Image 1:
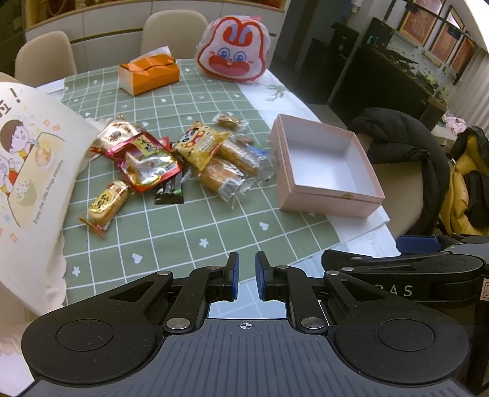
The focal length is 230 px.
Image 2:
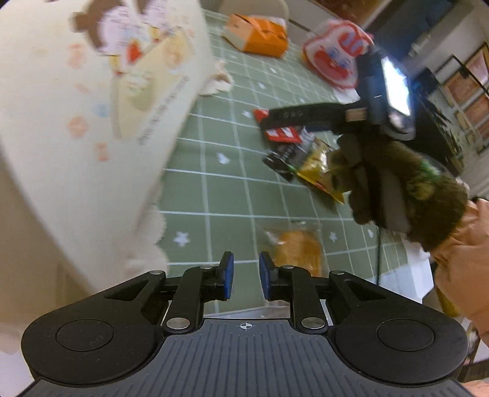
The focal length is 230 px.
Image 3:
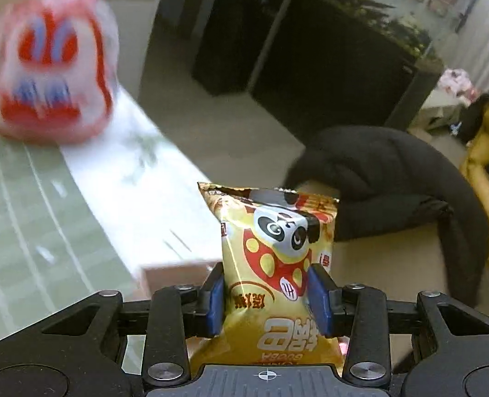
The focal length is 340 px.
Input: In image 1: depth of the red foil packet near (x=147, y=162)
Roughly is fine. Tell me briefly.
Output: Approximately 0.36 m.
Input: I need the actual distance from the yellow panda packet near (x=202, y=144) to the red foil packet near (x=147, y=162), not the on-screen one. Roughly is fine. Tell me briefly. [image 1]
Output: Roughly 0.10 m in a straight line.
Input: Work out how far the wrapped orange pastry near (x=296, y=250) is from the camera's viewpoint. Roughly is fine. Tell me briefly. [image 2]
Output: Close to 0.22 m.
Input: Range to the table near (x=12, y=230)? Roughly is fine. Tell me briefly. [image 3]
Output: 0.34 m, roughly.
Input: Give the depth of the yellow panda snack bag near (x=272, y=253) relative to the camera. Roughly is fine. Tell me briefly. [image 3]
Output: About 0.14 m.
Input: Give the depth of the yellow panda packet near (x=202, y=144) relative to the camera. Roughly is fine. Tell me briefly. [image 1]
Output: 0.36 m.
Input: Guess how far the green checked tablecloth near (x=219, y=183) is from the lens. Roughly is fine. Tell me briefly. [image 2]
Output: Looks like 0.25 m.
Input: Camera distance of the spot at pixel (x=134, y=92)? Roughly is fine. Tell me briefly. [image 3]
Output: Close to 1.49 m.
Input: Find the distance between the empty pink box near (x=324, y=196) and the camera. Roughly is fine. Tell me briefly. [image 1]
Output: Roughly 0.35 m from the viewpoint.
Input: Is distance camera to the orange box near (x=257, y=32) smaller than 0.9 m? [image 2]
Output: Yep
